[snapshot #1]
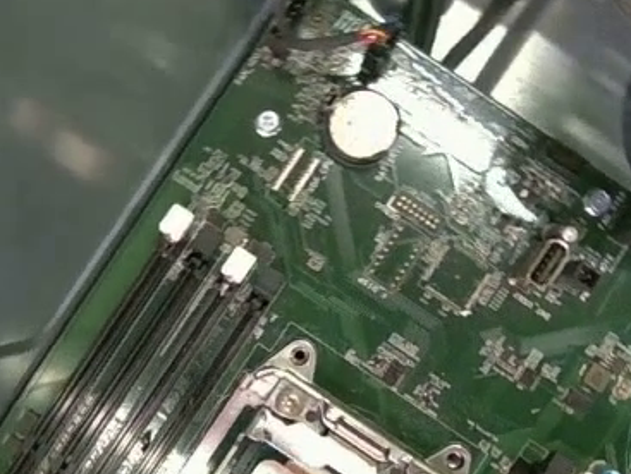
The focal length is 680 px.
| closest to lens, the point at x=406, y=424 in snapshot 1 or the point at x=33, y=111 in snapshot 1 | The point at x=33, y=111 in snapshot 1. |
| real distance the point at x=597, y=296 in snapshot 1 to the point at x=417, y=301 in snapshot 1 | 55 mm. |
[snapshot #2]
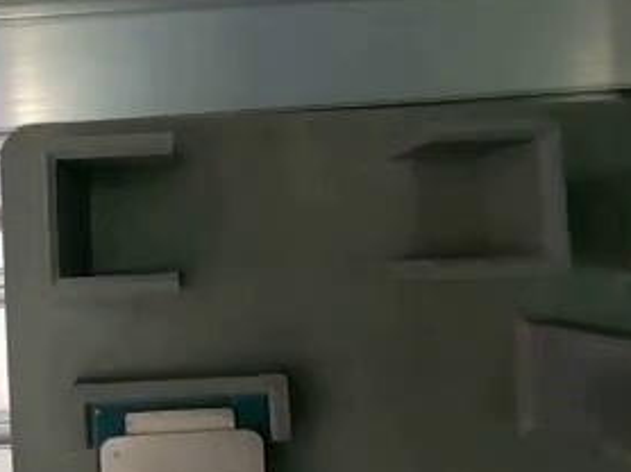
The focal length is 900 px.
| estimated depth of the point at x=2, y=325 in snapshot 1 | 158 mm. |
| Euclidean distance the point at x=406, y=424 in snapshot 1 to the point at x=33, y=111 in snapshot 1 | 141 mm. |
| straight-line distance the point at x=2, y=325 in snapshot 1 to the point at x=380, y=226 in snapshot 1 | 110 mm. |
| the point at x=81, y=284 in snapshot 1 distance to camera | 195 mm. |
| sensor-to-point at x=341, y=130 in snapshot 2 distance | 255 mm. |
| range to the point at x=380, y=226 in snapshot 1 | 207 mm. |
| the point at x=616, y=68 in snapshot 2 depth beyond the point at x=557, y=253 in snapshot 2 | 52 mm. |
